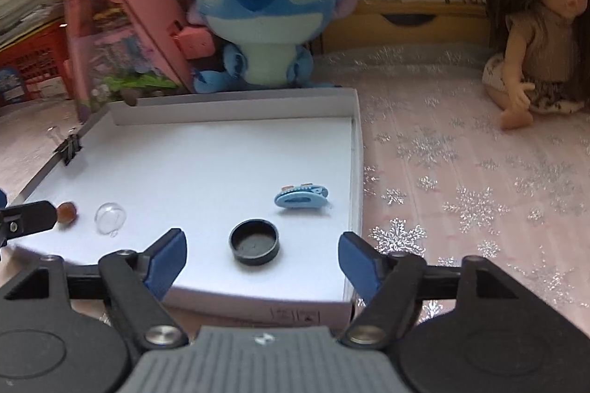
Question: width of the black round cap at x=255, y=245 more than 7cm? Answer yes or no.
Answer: No

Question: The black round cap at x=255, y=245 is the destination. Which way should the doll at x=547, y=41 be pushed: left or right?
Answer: left

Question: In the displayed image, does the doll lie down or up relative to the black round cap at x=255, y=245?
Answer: up

